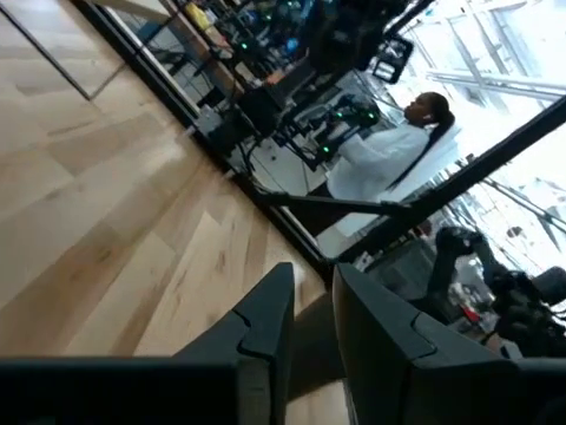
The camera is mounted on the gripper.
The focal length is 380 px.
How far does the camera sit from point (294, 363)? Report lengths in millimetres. 347 mm.
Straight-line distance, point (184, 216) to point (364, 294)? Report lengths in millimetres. 447 mm.
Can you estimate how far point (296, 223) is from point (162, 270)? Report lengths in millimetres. 498 mm.
